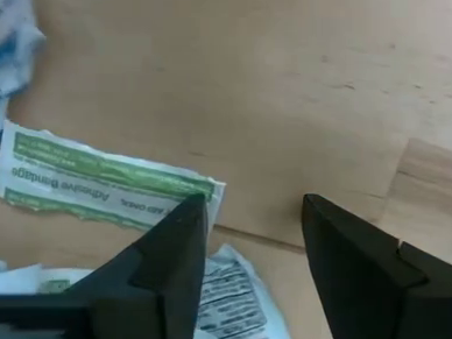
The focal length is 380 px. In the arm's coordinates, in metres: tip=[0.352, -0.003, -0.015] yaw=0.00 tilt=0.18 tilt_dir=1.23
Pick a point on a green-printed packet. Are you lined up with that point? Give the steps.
Green-printed packet: pixel (99, 185)
Spot straight below the gripper: (261, 215)
Gap right in the picture ≈ -0.045 m
Gap up in the picture ≈ 0.011 m
Picture right, in the arm's axes = (cos(yaw), sin(yaw)) = (cos(0.00), sin(0.00)) = (1.000, 0.000)
Picture up, in the arm's axes = (-sin(yaw), cos(yaw)) = (0.000, 1.000)
Move = gap right · picture right + gap up · picture up = -0.045 · (1.000, 0.000) + 0.011 · (0.000, 1.000) = (-0.045, 0.011) m
Target = tip + move = (0.352, -0.003) + (-0.045, 0.011) = (0.307, 0.008) m
Length of the move = √((-0.045)² + 0.011²) = 0.046 m
Lined up (within 0.02 m)? 0.046 ≥ 0.02, so no
